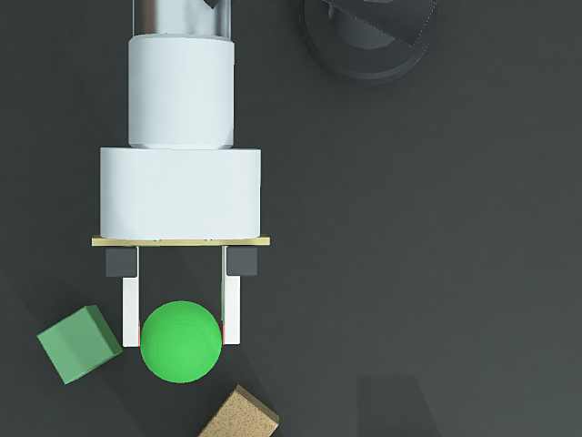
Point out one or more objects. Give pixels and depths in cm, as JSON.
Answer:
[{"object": "block", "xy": [79, 343], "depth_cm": 76.7}]

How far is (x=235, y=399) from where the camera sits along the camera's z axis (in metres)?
0.760

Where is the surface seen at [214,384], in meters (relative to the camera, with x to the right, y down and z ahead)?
(-0.063, 0.137, 0.809)

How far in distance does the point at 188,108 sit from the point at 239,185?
62 millimetres

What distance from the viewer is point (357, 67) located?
2.594 feet

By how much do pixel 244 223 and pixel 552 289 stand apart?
0.296m

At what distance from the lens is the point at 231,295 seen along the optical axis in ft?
2.219

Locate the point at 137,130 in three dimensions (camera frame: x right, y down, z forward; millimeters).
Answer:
(-101, -58, 649)

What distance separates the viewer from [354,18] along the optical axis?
2.353ft

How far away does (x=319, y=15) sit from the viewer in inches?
31.25

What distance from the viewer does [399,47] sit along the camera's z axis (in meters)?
0.792

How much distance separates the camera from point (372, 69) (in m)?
0.791

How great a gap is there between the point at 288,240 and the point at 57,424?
242 millimetres

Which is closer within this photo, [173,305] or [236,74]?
[173,305]

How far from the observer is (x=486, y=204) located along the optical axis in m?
0.818

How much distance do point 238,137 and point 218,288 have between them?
126 millimetres

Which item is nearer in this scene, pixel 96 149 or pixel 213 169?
pixel 213 169

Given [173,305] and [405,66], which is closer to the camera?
[173,305]
